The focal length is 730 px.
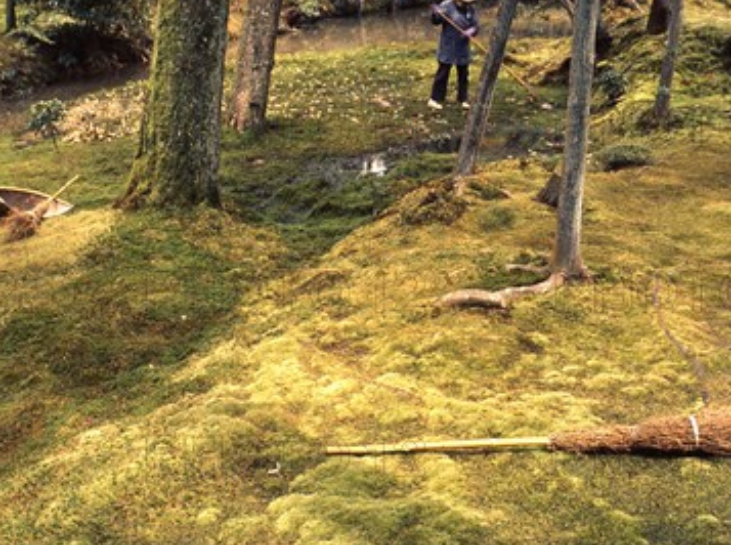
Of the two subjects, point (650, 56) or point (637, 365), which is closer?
point (637, 365)

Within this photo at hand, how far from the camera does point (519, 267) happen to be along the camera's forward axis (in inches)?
204

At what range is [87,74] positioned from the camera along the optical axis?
18.2 meters

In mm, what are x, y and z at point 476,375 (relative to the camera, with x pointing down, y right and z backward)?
(548, 589, -3939)

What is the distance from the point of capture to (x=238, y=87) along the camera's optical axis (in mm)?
11226

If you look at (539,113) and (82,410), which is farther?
(539,113)

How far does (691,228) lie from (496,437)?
3.62m

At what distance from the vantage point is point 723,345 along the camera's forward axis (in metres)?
4.03

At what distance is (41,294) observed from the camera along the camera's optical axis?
582 centimetres

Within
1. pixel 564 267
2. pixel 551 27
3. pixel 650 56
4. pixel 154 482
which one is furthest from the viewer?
pixel 551 27

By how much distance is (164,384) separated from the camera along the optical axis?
14.9ft

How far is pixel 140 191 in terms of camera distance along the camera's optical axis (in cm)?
703

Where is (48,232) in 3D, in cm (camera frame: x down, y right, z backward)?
(-40, -314, -709)

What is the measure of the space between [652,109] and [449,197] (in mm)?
4460

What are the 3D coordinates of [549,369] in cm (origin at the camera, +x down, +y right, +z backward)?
(51, 98, -394)

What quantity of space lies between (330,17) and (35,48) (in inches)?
488

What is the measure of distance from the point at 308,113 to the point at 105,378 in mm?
8709

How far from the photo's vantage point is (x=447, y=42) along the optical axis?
12.3m

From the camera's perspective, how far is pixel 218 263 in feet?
21.3

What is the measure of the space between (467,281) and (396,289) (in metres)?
0.51

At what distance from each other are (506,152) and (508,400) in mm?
7404

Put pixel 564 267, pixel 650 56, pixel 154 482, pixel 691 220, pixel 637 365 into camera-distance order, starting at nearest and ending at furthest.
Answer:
1. pixel 154 482
2. pixel 637 365
3. pixel 564 267
4. pixel 691 220
5. pixel 650 56

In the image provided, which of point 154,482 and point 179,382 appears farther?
point 179,382
